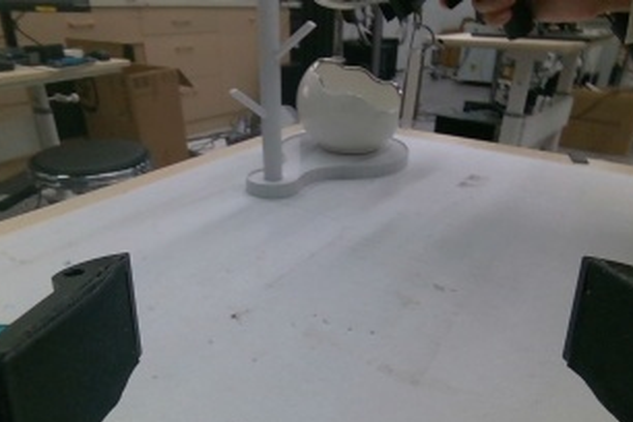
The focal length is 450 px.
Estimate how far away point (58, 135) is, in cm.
202.0
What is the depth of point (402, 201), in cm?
46.8
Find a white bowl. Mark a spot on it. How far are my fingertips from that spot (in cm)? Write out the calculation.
Where the fingertips would meet: at (344, 278), depth ≈ 11.4 cm
White bowl: at (346, 102), depth ≈ 51.0 cm
Forward = object depth − fingertip depth = 51.0 − 11.4 = 39.6 cm
Right of the fingertips ≈ 3.6 cm
Down from the fingertips ≈ -17.4 cm
Distance = √(forward² + right² + down²) = √(39.6² + 3.6² + (-17.4)²) = 43.4 cm
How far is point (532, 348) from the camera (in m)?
0.27
